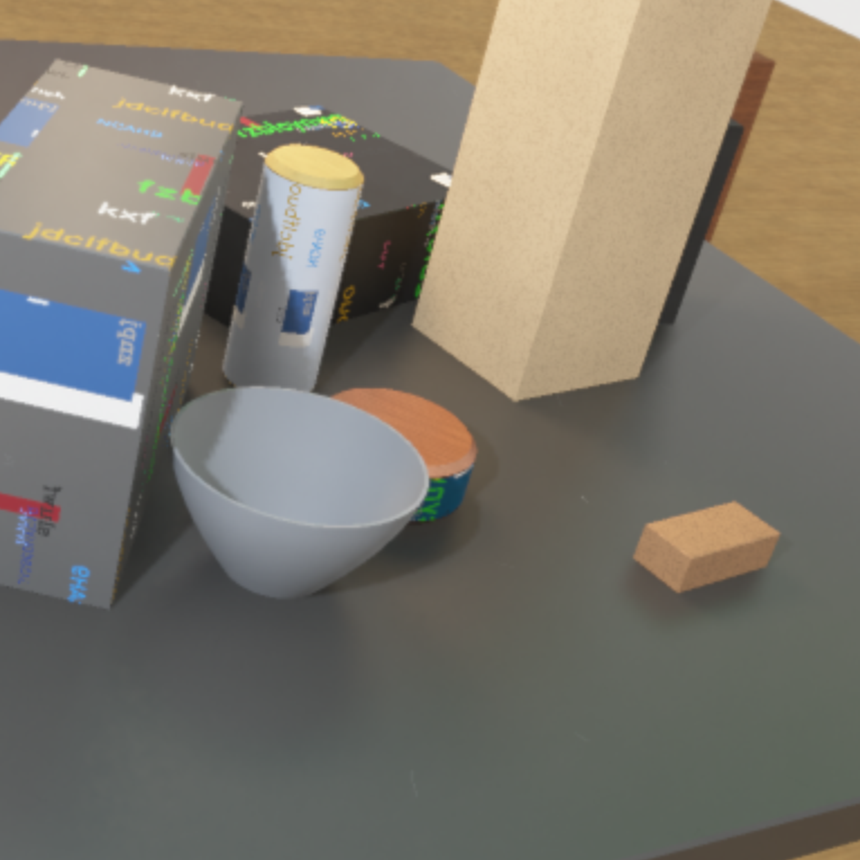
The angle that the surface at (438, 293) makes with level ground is 90°.
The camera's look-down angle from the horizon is 28°.
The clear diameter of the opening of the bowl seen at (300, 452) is 4.5 inches.
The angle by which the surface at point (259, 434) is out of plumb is 26°.
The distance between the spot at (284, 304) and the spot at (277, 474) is 4.7 inches.
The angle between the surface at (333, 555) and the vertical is 25°.
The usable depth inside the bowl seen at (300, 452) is 2.3 inches.
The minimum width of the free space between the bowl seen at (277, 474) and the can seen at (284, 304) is 3.8 inches.
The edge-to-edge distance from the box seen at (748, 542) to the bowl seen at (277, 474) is 5.7 inches.
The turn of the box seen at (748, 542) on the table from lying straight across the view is 40°.
